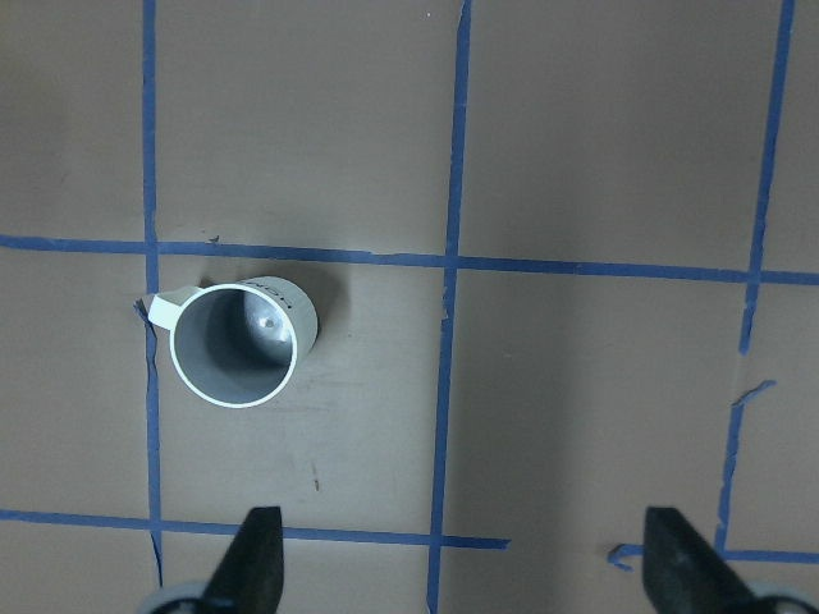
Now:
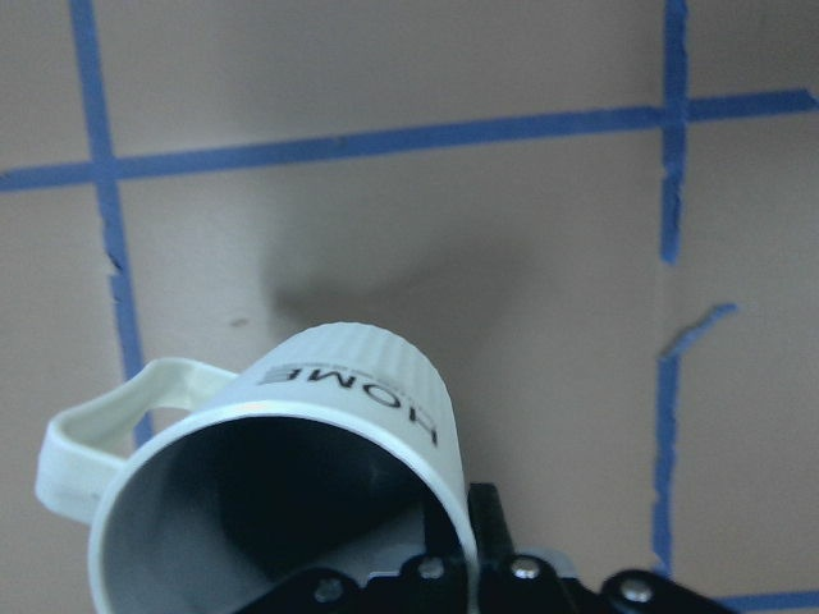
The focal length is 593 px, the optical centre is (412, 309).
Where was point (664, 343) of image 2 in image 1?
[736, 397]
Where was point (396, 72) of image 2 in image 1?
[613, 239]
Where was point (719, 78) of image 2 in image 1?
[779, 262]
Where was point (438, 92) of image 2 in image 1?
[633, 251]
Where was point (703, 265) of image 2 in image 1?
[761, 357]
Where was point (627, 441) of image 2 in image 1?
[710, 451]
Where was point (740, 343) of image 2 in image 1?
[777, 402]
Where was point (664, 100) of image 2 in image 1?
[749, 269]
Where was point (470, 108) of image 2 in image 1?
[649, 261]
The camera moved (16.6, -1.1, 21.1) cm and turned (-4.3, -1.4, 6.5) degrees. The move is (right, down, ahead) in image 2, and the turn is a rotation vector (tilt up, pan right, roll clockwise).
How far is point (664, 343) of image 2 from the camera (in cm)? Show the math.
In image 1: (736, 397)
Lens distortion: small
With the camera's turn undone = (736, 397) rotated by (4.3, 1.4, -6.5) degrees = (758, 315)
Shift in x = 758 − 664 = 94 px
Pixels from centre = 758 − 412 = 346 px
Depth = (focal length × move right − pixels from centre × move ahead) ÷ shift = (593 × 16.6 − 346 × 21.1) ÷ 94 = (9843.8 − 7300.6) ÷ 94 = 2543.2 ÷ 94 = 27.1 cm
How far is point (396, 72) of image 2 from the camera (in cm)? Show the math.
In image 1: (613, 239)
Lens distortion: small
With the camera's turn undone = (613, 239) rotated by (4.3, 1.4, -6.5) degrees = (620, 169)
Shift in x = 620 − 396 = 224 px
Pixels from centre = 620 − 412 = 208 px
Depth = (focal length × move right − pixels from centre × move ahead) ÷ shift = (593 × 16.6 − 208 × 21.1) ÷ 224 = (9843.8 − 4388.8) ÷ 224 = 5455 ÷ 224 = 24.4 cm
